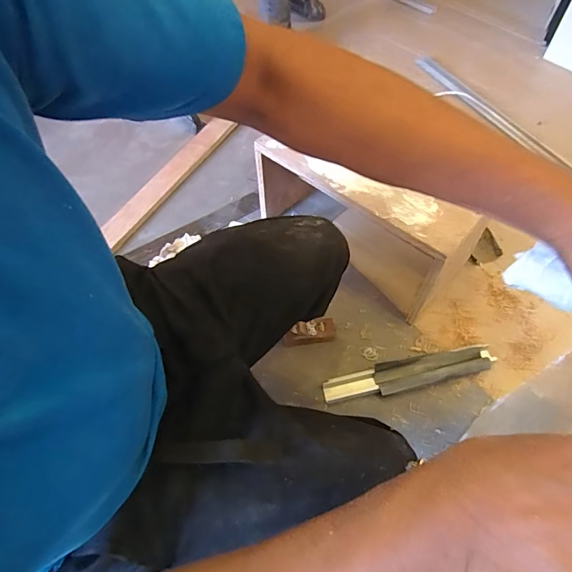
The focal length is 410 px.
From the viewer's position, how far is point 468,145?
0.926ft

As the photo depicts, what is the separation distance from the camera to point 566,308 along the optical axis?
1.077ft

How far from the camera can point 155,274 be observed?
566 mm

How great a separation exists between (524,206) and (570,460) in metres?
0.156

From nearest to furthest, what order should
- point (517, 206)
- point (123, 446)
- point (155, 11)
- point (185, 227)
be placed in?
point (155, 11) → point (517, 206) → point (123, 446) → point (185, 227)

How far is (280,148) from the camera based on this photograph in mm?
821

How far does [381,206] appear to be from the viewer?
29.38 inches

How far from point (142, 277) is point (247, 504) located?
0.314 meters

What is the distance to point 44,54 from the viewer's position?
0.204 metres

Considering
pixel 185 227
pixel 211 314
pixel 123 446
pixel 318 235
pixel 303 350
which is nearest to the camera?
pixel 123 446

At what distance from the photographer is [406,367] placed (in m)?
0.818

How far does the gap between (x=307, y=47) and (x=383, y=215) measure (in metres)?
0.470

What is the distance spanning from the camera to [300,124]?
320 mm

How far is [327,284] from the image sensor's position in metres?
0.605

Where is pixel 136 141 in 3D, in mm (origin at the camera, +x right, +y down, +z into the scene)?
(-421, -408, 1170)

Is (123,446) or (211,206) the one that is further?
(211,206)

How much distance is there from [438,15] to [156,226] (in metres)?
1.432

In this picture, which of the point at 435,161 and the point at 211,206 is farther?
the point at 211,206

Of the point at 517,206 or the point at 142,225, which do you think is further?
the point at 142,225

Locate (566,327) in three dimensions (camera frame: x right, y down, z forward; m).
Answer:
(0.591, 0.086, 0.871)

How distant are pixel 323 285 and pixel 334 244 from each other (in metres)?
0.082

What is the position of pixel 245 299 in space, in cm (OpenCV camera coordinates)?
(-5.5, 1.8, 56.3)

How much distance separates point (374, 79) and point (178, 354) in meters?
0.373
